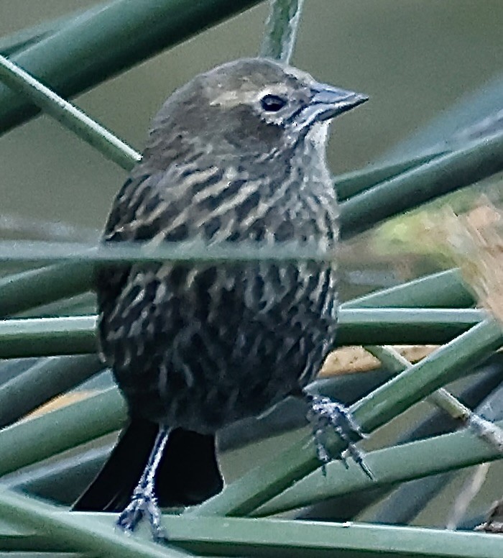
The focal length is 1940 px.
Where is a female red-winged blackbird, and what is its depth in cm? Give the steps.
Position in the image: (218, 310)
Endpoints: (153, 529), (271, 62)
Apparent span = √((271 - 153)² + (529 - 62)²) = 482 px
True span ≈ 11.3 cm
Distance from the camera = focal length · true span / apparent span = 1940 · 11.3 / 482 = 45.5 cm
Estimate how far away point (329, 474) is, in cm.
38.1
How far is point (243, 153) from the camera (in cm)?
45.9
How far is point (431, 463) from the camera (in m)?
0.357
